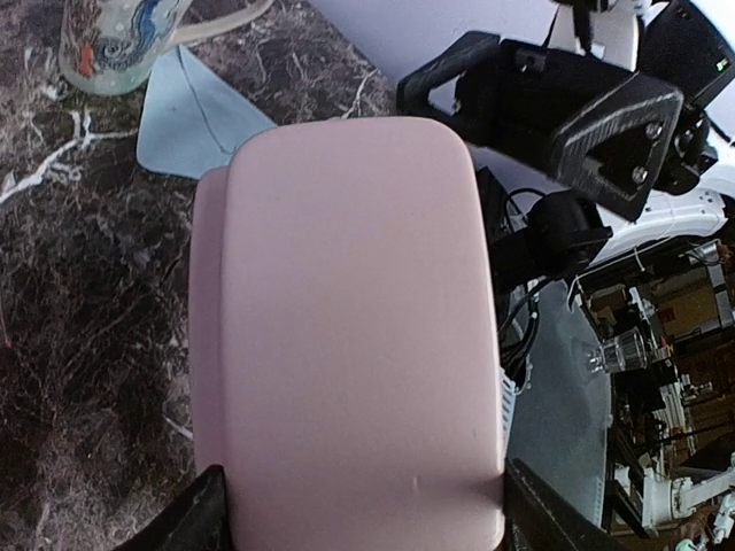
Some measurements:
What is the depth value of the pink case at pixel x=356, y=321 (centimeters)?
around 9.0 centimetres
I'd like the distance from the camera to the point at x=272, y=352. Give it in centimeters.
around 8.8 centimetres
Kindly provide the distance between the point at x=131, y=129 and the point at x=64, y=347. Give it in centimeters.
around 14.9 centimetres
Estimate the distance between the camera and the point at x=64, y=347. Give it in centimeters.
around 15.9 centimetres
